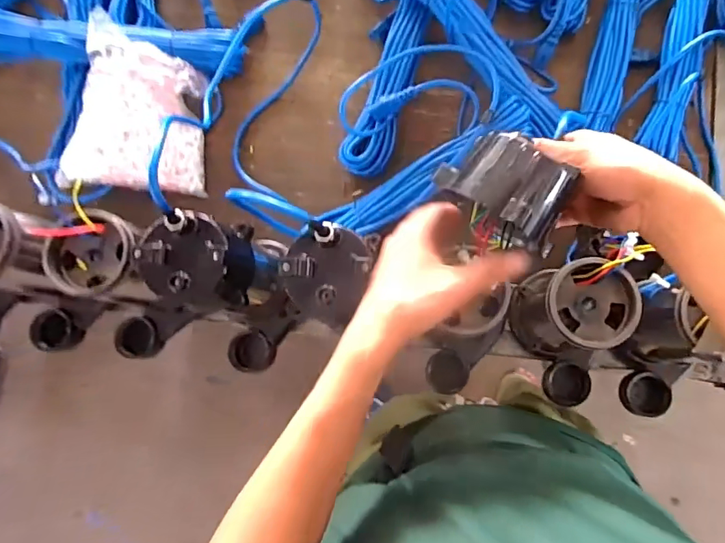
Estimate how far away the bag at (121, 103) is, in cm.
66.7
